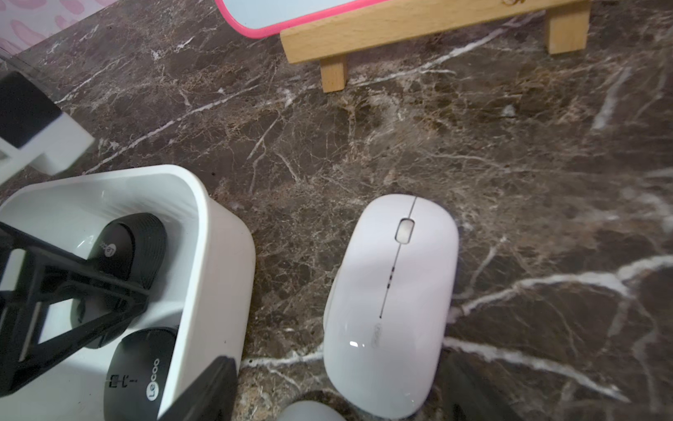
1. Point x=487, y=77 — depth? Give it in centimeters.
Somewhere near 19.3 cm.
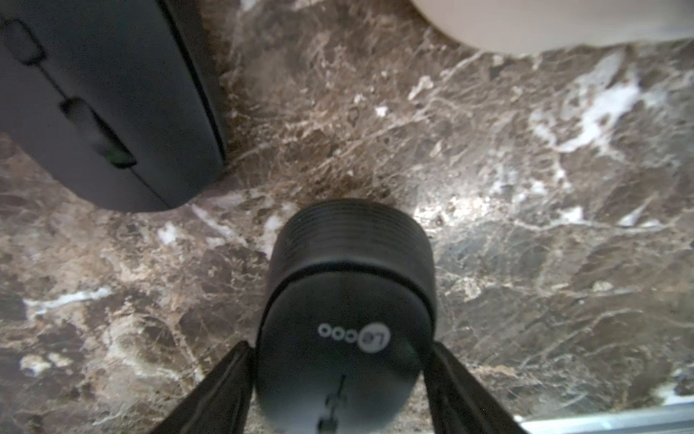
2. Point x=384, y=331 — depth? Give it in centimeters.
Somewhere near 7.2 cm.
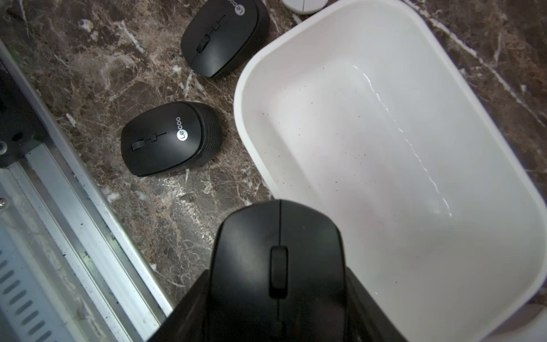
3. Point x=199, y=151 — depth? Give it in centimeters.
Somewhere near 17.7 cm.
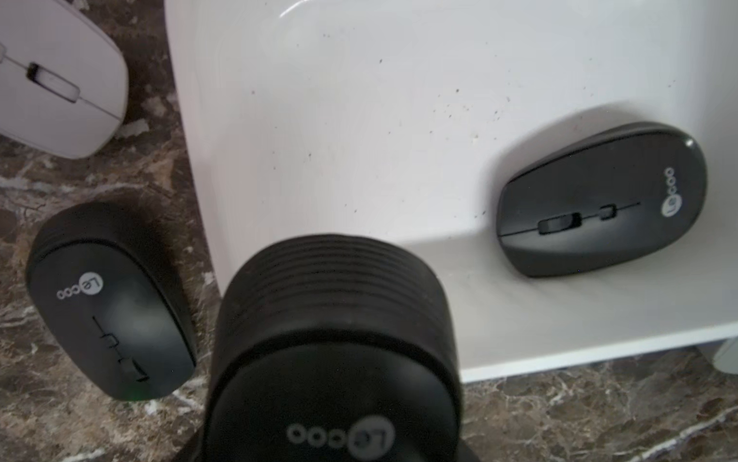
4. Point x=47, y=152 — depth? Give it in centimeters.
Somewhere near 12.6 cm.
